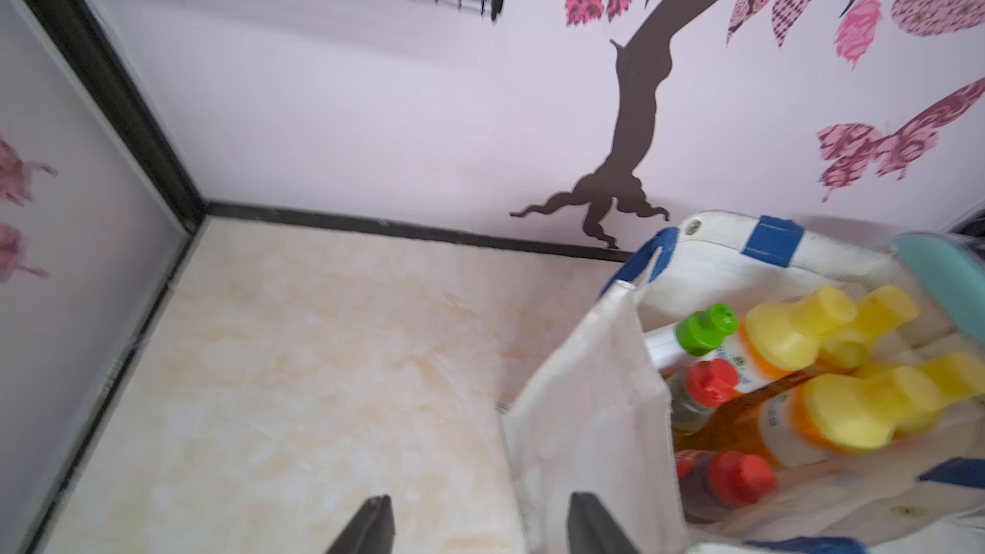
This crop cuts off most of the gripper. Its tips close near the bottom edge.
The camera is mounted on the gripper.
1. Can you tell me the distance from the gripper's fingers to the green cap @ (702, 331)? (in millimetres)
roughly 259 millimeters
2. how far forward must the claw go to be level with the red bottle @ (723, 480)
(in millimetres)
roughly 99 millimeters
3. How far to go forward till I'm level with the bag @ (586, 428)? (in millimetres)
roughly 132 millimeters
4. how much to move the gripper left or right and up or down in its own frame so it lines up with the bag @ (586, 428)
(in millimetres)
78 millimeters right and 96 millimeters down
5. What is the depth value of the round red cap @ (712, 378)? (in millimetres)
roughly 255 millimeters
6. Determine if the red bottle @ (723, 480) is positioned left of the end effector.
no
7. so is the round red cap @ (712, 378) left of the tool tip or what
no
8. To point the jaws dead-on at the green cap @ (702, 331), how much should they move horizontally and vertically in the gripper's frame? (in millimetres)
175 millimeters right and 52 millimeters down
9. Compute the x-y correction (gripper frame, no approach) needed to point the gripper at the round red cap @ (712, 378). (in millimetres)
166 millimeters right and 66 millimeters down
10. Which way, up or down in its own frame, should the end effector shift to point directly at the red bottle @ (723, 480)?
down
